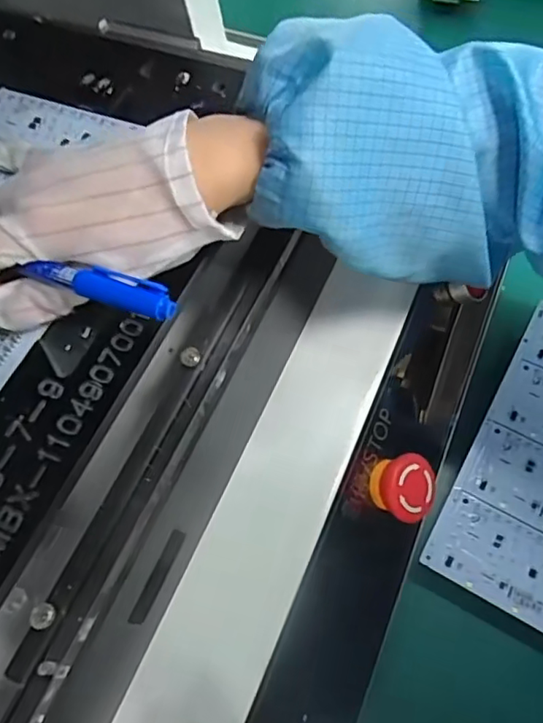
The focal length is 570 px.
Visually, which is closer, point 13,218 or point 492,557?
point 13,218

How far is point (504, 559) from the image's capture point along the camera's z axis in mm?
359

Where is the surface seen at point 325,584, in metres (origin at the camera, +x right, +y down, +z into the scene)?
(0.032, 0.124, 0.319)

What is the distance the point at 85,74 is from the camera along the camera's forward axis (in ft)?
1.101

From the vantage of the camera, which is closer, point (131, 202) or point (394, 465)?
point (131, 202)

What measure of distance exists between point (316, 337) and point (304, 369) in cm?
2.4

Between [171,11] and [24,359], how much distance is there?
0.329 meters

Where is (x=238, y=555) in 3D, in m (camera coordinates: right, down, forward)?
(-0.017, 0.108, 0.322)

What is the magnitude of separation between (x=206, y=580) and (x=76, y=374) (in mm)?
139

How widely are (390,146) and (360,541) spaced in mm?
215

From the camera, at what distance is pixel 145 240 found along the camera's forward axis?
0.250 metres

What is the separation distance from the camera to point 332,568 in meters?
0.320

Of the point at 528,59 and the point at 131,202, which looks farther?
the point at 528,59

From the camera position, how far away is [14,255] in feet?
0.814

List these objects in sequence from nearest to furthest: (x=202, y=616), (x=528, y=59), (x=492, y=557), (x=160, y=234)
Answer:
1. (x=160, y=234)
2. (x=528, y=59)
3. (x=202, y=616)
4. (x=492, y=557)

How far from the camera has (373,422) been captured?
1.140 ft

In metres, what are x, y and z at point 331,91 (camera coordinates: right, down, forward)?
(0.025, -0.108, 0.221)

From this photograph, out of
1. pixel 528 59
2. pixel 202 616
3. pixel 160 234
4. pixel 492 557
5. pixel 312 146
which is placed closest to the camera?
pixel 312 146

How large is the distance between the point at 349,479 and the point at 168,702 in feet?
0.486

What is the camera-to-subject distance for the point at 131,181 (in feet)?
0.795

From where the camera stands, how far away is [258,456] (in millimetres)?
338

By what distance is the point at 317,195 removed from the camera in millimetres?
234

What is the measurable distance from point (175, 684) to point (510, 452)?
255mm
